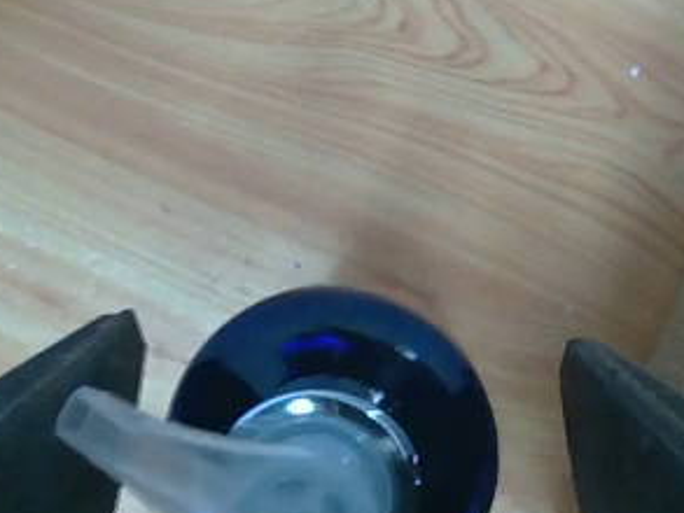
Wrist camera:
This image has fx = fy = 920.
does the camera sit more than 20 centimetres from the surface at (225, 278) yes
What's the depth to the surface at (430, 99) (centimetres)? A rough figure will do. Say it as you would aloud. twenty-nine centimetres
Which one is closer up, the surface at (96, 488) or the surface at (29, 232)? the surface at (96, 488)
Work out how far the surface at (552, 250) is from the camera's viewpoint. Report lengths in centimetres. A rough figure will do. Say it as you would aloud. twenty-nine centimetres
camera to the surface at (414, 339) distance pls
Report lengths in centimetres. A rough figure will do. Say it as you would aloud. fourteen centimetres
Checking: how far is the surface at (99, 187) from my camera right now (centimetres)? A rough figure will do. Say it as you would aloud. twenty-nine centimetres
